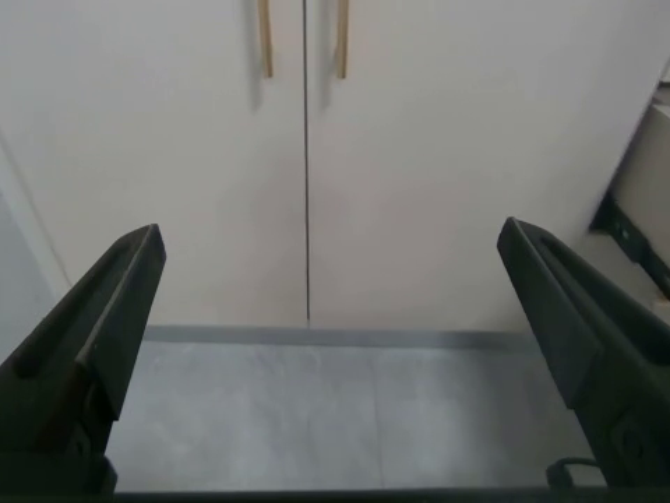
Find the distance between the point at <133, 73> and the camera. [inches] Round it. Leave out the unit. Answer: 21
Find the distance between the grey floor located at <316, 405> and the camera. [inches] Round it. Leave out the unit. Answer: 33
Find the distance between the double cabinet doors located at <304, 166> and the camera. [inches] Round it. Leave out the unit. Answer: 24
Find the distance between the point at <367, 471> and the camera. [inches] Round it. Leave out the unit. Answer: 29
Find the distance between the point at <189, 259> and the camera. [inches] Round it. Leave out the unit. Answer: 28
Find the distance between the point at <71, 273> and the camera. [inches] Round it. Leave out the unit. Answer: 29
